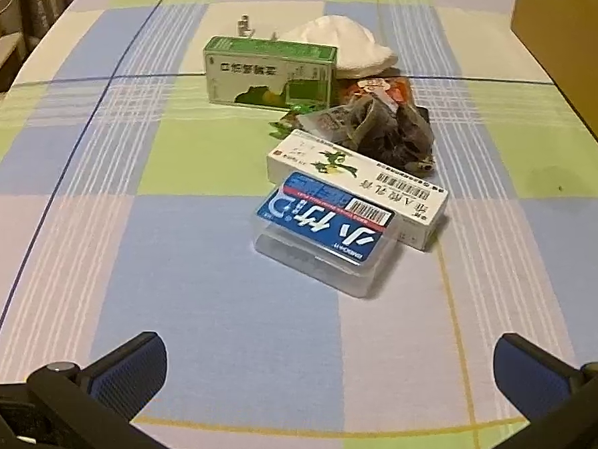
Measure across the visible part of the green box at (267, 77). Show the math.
Physical size ~ 5.9 cm
Opposite edges: (265, 107), (271, 40)
Apparent size = sqrt((271 - 265)**2 + (107 - 40)**2) = 67 px
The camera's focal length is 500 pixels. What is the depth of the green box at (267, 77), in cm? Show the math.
Depth = focal length * physical size / apparent size = 500 * 5.9 / 67 = 44.0 cm
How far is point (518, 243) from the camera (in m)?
0.339
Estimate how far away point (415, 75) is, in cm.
48.5
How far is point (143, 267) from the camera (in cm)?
31.2
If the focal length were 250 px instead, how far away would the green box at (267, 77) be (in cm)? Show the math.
Depth = focal length * physical size / apparent size = 250 * 5.9 / 67 = 22.0 cm
